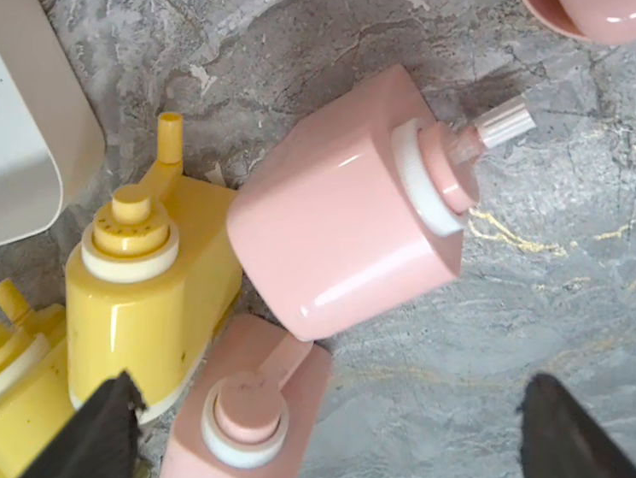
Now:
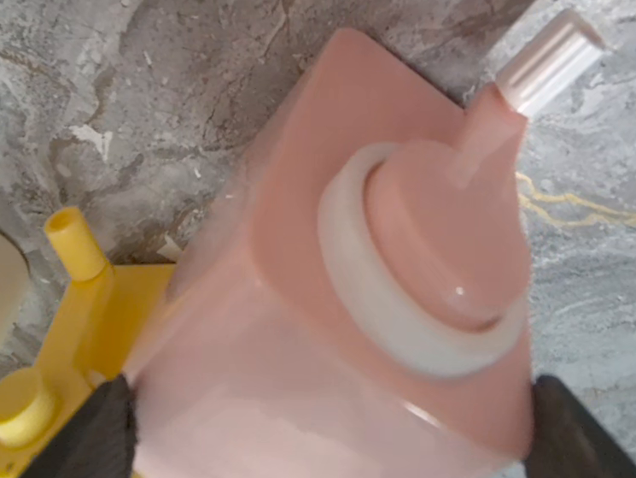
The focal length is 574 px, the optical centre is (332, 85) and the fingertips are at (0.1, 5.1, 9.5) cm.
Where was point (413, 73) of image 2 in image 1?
[423, 100]
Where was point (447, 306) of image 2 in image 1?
[447, 195]
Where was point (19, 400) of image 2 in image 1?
[138, 195]
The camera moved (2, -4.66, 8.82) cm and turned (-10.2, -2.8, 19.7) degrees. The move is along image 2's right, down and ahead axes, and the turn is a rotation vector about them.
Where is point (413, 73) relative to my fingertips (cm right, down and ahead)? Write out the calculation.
In image 1: (423, 100)
Lens distortion: small
With the camera's turn undone = (423, 100) rotated by (10.2, 2.8, -19.7) degrees = (435, -39)
Disparity in y = -39 - 73 = -112 px
Pixels from centre = -39 - 85 = -124 px
Depth = (focal length · move down - pixels from centre · move ahead) / disparity = (574 · (-4.66) - (-124) · 8.82) / (-112) = (-2674.84 - (-1093.68)) / (-112) = -1581.16 / (-112) = 14.1 cm
Right of the camera = (x - centre x) · depth / focal length = (413 - 332) · 14.1 / 574 = 2.0 cm
Down from the camera = (y - centre y) · depth / focal length = (73 - 85) · 14.1 / 574 = -0.3 cm
From the fingertips = (right, down, depth) - fingertips = (2.0, -0.3, 14.1) - (0.1, 5.1, 9.5) = (1.9, -5.4, 4.6) cm
Between the fingers? no
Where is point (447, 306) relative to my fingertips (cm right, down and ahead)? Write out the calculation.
In image 1: (447, 195)
Lens distortion: small
With the camera's turn undone = (447, 195) rotated by (10.2, 2.8, -19.7) degrees = (488, 44)
Disparity in y = 44 - 306 = -262 px
Pixels from centre = 44 - 85 = -41 px
Depth = (focal length · move down - pixels from centre · move ahead) / disparity = (574 · (-4.66) - (-41) · 8.82) / (-262) = (-2674.84 - (-361.62)) / (-262) = -2313.22 / (-262) = 8.8 cm
Right of the camera ≈ 1.8 cm
Down from the camera ≈ 3.2 cm
From the fingertips = (right, down, depth) - fingertips = (1.8, 3.2, 8.8) - (0.1, 5.1, 9.5) = (1.7, -1.9, -0.7) cm
Between the fingers? no
